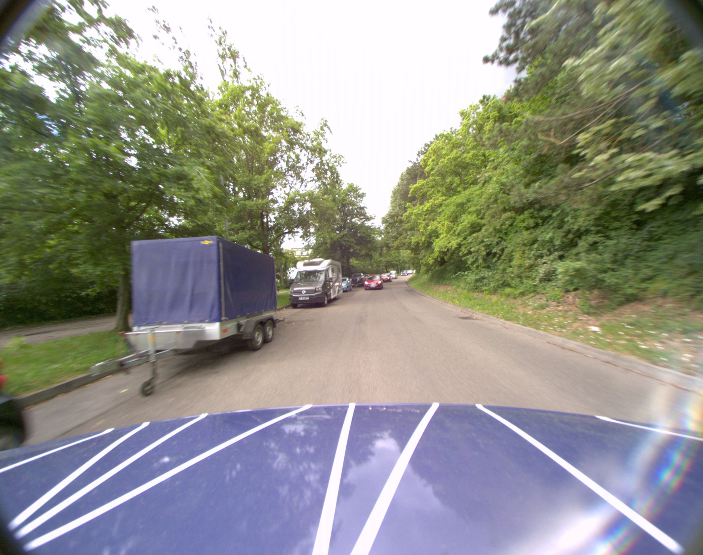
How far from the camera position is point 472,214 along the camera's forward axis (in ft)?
41.0

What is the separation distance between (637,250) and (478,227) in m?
6.80

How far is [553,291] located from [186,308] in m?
9.83

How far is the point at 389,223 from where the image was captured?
1419 inches

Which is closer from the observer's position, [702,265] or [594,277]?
[702,265]

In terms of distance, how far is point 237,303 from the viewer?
516cm

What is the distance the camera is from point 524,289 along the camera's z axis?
874cm

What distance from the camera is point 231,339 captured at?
15.9 feet

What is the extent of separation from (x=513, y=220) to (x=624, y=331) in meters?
6.25

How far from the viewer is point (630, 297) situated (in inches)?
210

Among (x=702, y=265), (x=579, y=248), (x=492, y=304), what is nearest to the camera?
(x=702, y=265)

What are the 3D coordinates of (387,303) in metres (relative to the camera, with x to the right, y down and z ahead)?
(2.07, 1.38, 14.79)

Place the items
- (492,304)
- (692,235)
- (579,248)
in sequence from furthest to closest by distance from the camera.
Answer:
(492,304) > (579,248) > (692,235)

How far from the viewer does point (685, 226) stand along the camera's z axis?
6067mm

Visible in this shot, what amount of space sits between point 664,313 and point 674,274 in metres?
0.97

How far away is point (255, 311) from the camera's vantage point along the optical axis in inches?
239

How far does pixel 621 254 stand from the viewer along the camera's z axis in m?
5.90

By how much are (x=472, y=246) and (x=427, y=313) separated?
3942 millimetres

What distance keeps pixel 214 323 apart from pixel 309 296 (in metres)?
8.86

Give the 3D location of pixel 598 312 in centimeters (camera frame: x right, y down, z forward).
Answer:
(575, 74, 578)

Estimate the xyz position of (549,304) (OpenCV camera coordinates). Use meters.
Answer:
(5.81, 0.72, 7.29)

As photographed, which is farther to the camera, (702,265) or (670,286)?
(670,286)

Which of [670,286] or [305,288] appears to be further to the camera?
[305,288]
